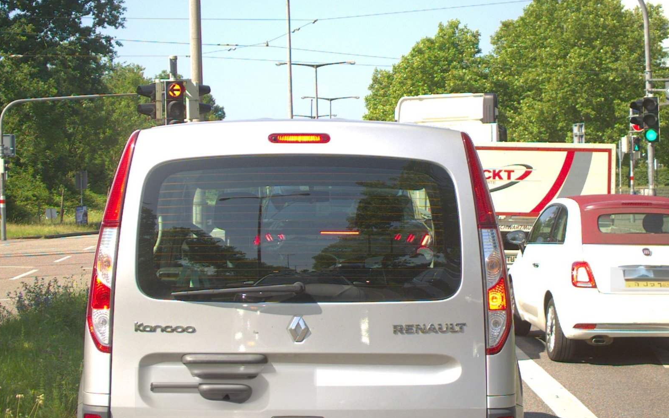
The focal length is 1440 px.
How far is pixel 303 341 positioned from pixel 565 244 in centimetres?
832

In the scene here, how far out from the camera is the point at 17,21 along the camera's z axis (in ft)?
233

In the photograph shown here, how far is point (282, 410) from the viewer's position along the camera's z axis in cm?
531

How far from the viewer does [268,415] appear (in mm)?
5565

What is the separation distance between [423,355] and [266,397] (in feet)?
1.96

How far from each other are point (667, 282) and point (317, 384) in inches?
299

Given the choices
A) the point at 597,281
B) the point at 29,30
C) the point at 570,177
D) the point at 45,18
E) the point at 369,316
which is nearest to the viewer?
the point at 369,316

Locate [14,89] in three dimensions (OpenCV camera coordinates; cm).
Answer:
(-1477, -547, 6665)

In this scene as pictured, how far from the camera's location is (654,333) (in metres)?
12.2

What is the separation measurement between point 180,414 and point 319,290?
746 millimetres

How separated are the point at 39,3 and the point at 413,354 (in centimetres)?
6776

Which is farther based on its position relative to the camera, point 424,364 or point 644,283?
point 644,283

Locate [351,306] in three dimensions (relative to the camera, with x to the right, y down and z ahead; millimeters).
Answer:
(63, 362, 5383)

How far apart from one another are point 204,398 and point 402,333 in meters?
0.81

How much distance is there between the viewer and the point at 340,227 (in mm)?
5359

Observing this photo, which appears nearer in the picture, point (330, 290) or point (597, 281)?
point (330, 290)

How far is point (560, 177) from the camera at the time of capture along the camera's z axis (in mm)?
20041

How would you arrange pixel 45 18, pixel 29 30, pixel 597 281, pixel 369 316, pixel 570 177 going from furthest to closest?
pixel 45 18, pixel 29 30, pixel 570 177, pixel 597 281, pixel 369 316

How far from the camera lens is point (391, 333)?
17.6 feet

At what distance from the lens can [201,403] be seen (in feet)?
17.8

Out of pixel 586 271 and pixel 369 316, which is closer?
pixel 369 316

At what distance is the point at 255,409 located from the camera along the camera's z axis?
216 inches

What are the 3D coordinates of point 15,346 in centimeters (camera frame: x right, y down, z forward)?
(-242, 104, 1096)
